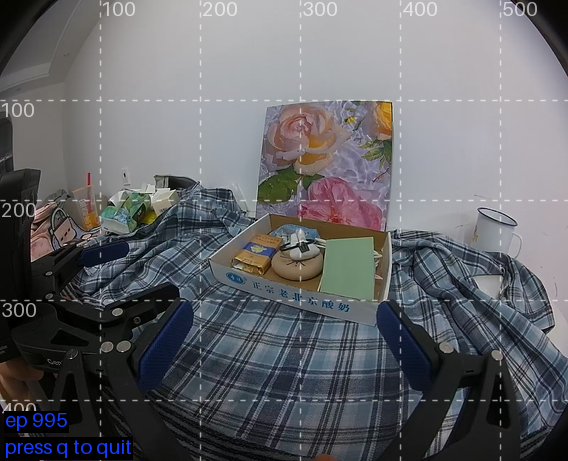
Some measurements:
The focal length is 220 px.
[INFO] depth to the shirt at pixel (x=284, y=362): 19cm
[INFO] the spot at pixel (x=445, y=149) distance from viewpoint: 37cm
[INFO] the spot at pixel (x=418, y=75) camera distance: 32cm
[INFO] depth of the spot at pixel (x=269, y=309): 27cm
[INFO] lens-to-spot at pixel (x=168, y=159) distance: 71cm
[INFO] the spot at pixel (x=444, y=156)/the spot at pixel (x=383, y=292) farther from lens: The spot at pixel (x=444, y=156)
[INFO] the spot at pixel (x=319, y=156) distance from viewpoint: 43cm
